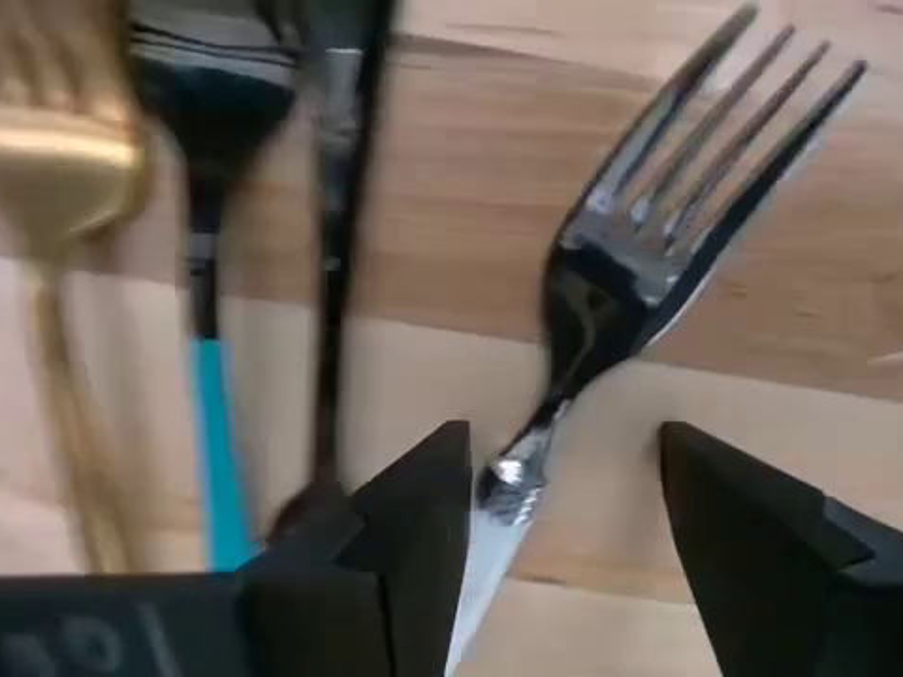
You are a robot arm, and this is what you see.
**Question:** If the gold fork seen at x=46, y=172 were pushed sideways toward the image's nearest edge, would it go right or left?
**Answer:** left

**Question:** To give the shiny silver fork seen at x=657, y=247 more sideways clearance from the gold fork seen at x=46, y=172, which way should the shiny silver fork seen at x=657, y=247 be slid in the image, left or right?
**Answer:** right

